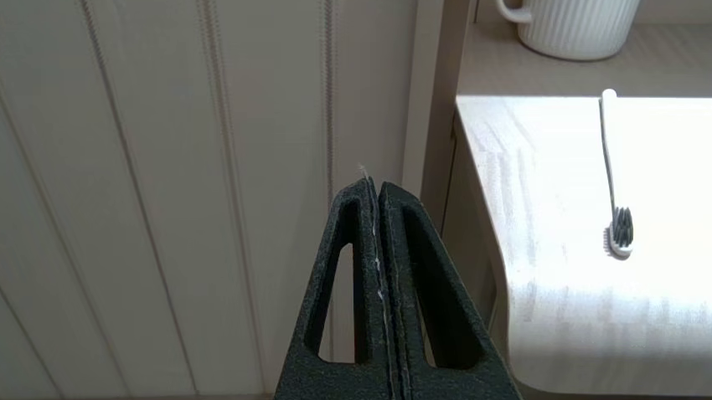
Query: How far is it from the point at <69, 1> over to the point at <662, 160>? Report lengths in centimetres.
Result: 45 cm
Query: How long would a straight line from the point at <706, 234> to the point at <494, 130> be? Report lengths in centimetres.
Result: 14 cm
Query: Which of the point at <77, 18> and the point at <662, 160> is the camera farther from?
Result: the point at <77, 18>
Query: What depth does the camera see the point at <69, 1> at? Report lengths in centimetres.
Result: 43 cm
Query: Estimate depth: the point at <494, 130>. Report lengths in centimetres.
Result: 37 cm
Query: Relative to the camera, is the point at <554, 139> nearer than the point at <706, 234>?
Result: no
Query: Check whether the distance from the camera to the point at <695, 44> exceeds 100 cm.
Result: no
